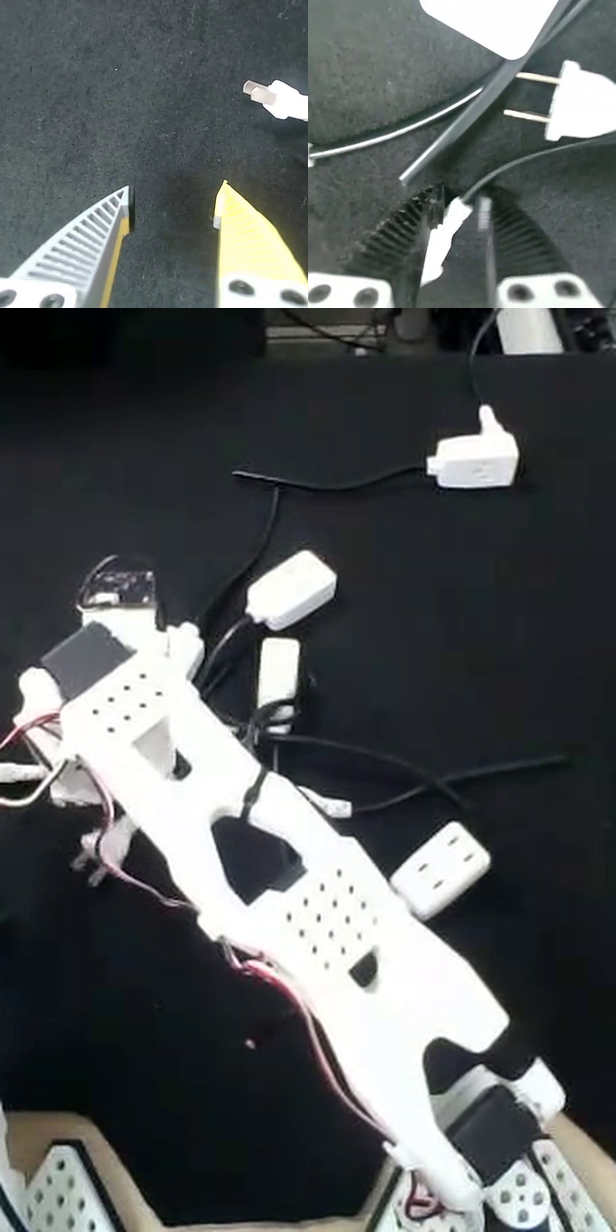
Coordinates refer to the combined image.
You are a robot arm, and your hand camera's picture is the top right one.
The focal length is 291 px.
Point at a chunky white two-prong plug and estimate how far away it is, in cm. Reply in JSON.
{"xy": [591, 102], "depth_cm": 9.3}
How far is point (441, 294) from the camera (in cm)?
14.6
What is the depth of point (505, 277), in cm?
8.1
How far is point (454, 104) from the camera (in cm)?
9.2
